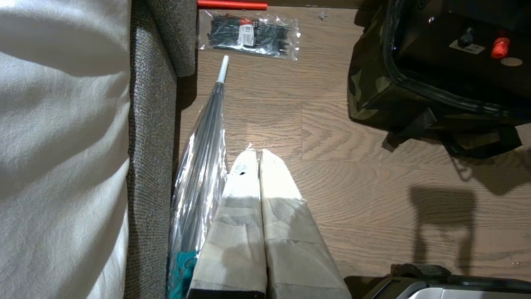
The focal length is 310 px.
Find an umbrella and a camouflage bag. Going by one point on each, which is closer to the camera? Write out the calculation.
Umbrella: pixel (201, 172), depth ≈ 62.3 cm
Camouflage bag: pixel (397, 105), depth ≈ 55.5 cm
Comparison: 55.5 < 62.3
Closer: camouflage bag
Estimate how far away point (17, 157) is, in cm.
16.3
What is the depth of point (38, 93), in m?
0.180
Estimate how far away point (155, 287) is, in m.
0.438
